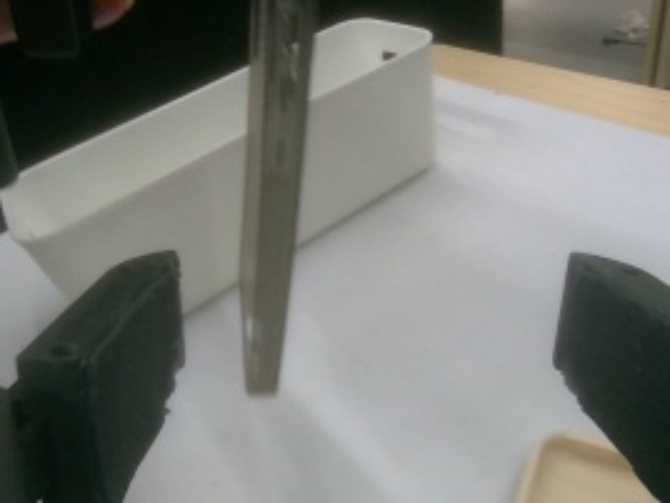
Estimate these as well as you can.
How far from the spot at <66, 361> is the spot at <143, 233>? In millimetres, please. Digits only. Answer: 238
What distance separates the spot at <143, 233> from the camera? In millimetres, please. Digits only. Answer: 288
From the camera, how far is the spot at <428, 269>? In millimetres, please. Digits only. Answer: 320
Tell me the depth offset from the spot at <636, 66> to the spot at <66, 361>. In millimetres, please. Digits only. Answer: -1748
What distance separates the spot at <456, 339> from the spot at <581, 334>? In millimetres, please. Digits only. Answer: 188
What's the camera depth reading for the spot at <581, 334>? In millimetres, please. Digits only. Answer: 93
